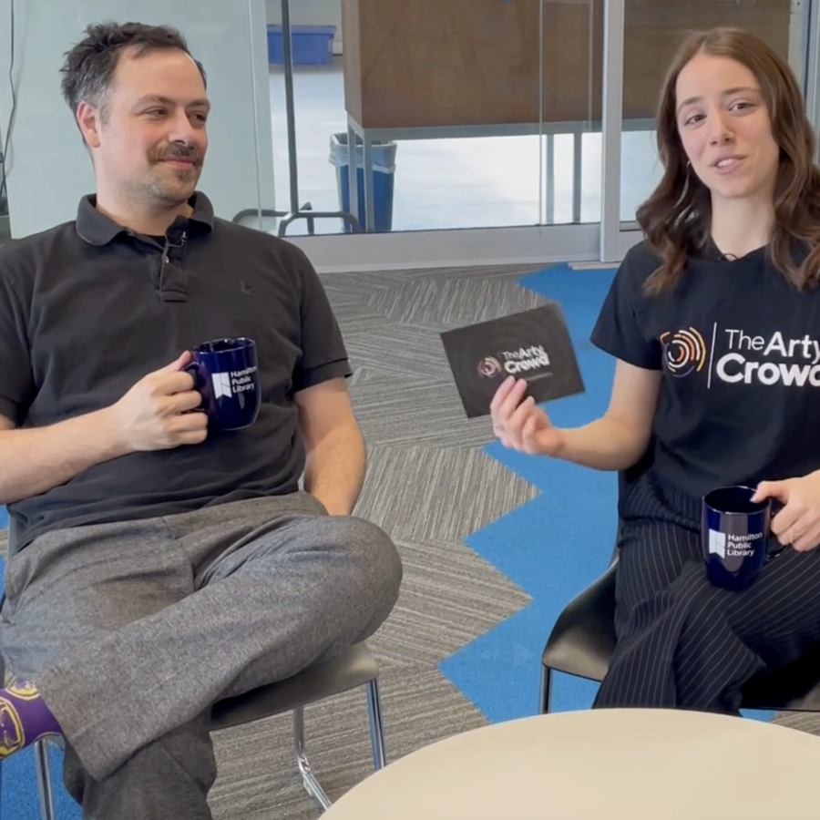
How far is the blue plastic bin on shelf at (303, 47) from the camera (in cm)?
516.4
